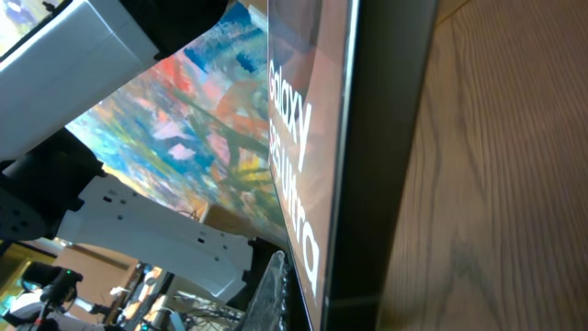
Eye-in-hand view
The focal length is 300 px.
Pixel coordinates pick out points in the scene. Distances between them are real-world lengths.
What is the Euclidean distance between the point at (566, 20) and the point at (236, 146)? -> About 98.4 centimetres.
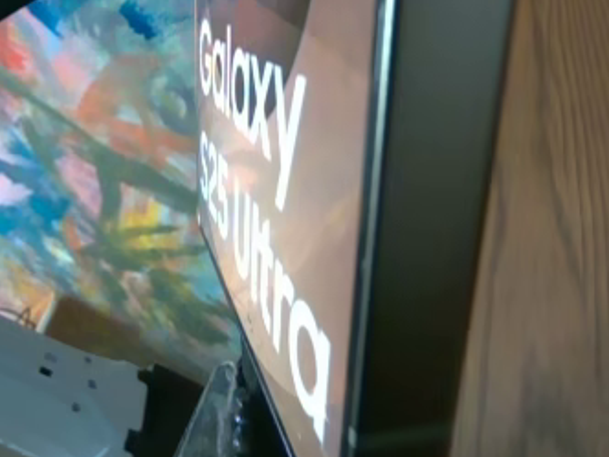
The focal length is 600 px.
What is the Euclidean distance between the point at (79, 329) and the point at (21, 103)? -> About 80.4 centimetres.
